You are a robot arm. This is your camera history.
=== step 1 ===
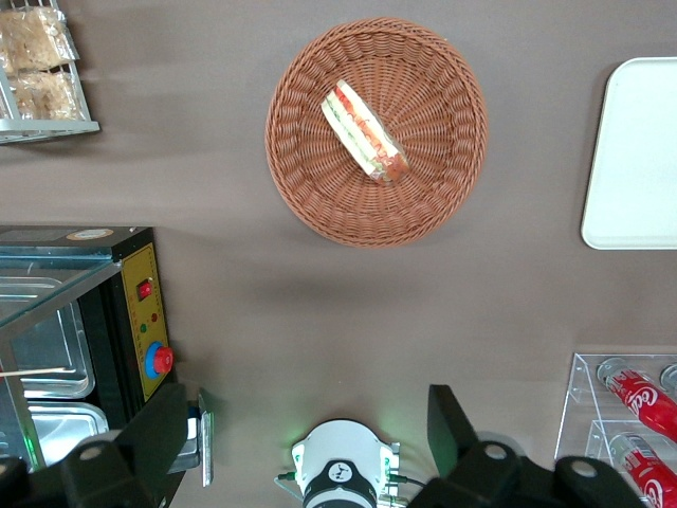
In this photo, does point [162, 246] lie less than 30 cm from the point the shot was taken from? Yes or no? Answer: no
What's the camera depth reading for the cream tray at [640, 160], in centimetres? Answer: 59.0 cm
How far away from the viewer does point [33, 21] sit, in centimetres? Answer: 52.3 cm
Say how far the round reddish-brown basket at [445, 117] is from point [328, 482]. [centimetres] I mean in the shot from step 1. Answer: 56.5 cm
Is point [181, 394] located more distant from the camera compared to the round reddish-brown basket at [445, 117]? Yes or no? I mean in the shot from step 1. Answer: no
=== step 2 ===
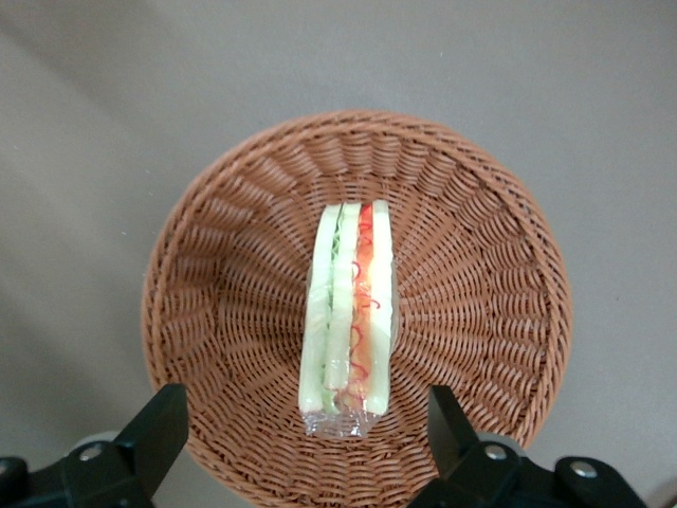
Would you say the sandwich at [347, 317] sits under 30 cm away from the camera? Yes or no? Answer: yes
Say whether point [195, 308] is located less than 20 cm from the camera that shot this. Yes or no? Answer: no
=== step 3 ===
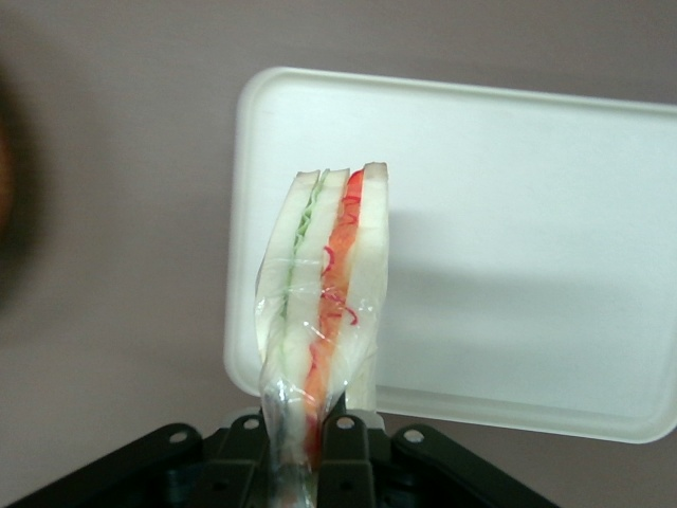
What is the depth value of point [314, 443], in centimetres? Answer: 11.7 cm
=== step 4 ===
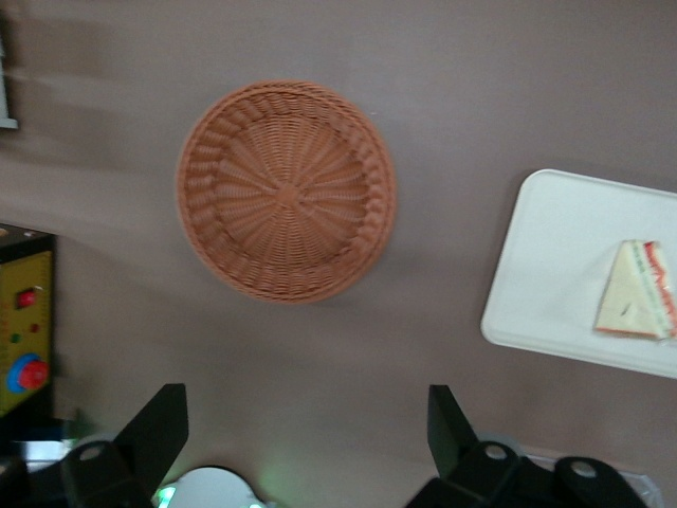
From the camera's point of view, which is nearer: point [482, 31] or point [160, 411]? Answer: point [160, 411]
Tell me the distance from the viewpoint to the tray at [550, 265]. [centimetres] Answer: 59.8 cm
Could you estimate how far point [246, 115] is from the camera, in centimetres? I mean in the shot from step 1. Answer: 59.3 cm
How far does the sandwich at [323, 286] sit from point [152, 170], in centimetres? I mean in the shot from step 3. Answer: 25.7 cm
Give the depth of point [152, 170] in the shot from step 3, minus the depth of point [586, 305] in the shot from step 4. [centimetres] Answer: -27.5 cm
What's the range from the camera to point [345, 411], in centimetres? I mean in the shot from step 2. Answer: 20.6 cm
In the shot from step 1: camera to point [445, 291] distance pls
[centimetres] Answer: 66.9 cm
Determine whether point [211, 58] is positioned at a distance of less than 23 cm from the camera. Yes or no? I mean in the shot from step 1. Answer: no
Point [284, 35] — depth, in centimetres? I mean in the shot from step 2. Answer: 31.2 cm
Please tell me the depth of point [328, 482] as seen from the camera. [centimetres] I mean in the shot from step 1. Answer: 62.4 cm
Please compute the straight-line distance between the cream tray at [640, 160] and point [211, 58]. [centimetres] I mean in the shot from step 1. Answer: 62.9 cm
